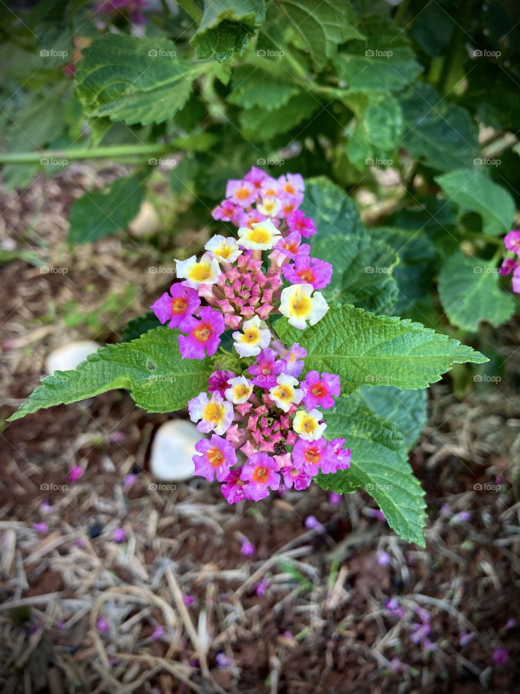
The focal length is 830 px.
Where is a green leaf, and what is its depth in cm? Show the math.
Position in the image: (376, 349)
Edge pixels: (278, 333), (486, 360)
Size in pixels = sqrt((486 - 278)^2 + (360 - 333)^2) = 210 px
Physical size: about 4.2 cm
Depth = focal length * physical size / size in pixels = 830 * 4.2 / 210 = 16.6 cm
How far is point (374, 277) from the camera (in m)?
0.196
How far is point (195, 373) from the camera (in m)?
0.176
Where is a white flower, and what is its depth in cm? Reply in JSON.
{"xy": [302, 305], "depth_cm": 16.6}
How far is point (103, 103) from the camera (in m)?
0.200
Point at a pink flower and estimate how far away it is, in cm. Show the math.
Position in the image: (202, 334)
Edge pixels: (185, 358), (217, 311)
Size in pixels = sqrt((217 - 185)^2 + (358 - 311)^2) = 57 px
Physical size: about 1.1 cm
Depth = focal length * physical size / size in pixels = 830 * 1.1 / 57 = 16.0 cm
